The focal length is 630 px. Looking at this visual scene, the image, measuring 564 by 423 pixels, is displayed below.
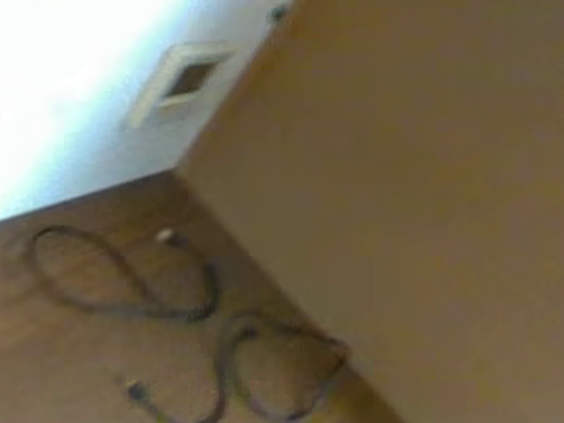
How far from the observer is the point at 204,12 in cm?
72.6

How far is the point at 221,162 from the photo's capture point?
101.8cm

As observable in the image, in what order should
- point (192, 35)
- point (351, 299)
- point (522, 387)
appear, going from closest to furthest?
point (192, 35)
point (522, 387)
point (351, 299)

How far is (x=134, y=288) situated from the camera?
799 mm

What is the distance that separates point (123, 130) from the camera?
31.59 inches

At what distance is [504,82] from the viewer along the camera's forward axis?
0.809 meters

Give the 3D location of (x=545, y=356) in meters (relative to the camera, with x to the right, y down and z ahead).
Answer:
(0.332, 0.185, 0.851)

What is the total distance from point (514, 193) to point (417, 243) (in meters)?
0.140

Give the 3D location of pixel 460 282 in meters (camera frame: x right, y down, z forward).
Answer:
(0.234, 0.096, 0.882)

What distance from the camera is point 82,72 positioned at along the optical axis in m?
0.628

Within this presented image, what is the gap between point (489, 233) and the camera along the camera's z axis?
85.1 cm

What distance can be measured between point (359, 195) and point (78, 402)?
1.598ft

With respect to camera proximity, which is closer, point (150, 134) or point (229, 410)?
point (229, 410)

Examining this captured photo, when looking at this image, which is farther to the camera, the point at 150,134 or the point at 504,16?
the point at 150,134

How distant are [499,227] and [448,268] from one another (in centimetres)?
8.6

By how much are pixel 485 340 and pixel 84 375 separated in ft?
1.746

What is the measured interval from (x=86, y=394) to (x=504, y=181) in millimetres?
566

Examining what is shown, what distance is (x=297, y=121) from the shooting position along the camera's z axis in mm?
943

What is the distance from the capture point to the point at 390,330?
3.088ft

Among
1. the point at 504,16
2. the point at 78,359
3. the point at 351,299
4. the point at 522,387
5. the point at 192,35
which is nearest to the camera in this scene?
the point at 78,359

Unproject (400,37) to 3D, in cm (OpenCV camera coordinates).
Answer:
(14.9, -22.4, 85.4)

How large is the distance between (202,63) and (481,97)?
1.144 feet

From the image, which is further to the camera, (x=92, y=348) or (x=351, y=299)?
(x=351, y=299)
